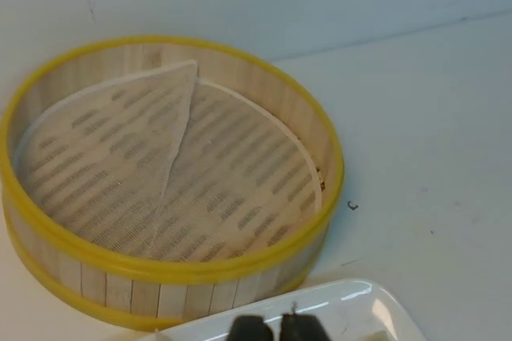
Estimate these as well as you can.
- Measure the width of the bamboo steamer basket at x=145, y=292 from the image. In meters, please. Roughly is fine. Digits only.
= 0.26
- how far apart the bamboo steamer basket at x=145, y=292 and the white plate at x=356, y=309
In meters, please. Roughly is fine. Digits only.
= 0.16
